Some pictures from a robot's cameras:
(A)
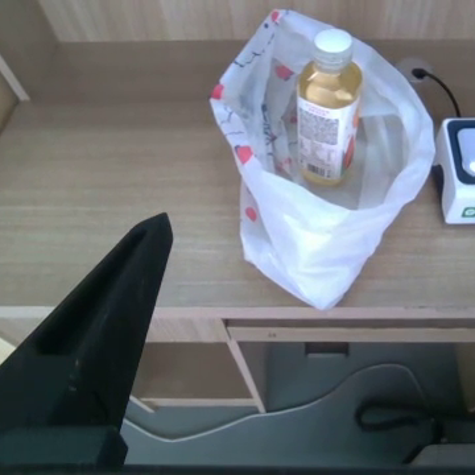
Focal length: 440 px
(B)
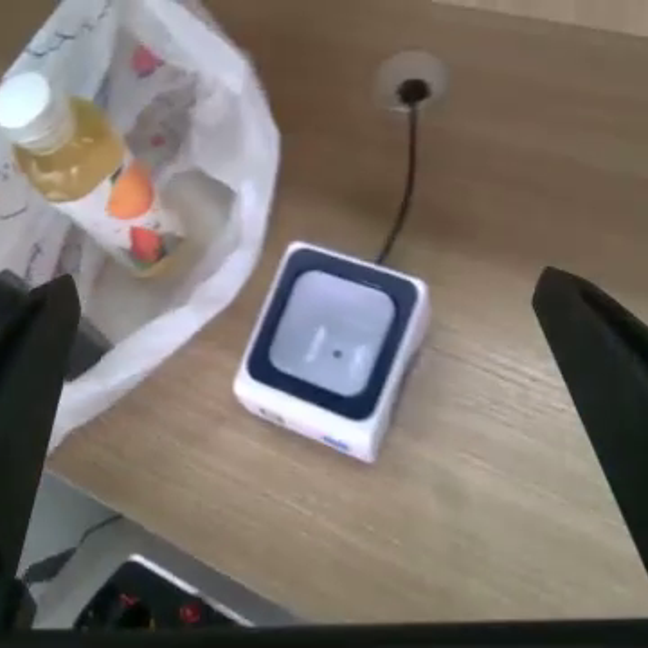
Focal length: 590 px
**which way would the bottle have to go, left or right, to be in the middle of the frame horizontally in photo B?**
right

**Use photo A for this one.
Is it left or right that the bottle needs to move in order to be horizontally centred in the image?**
left

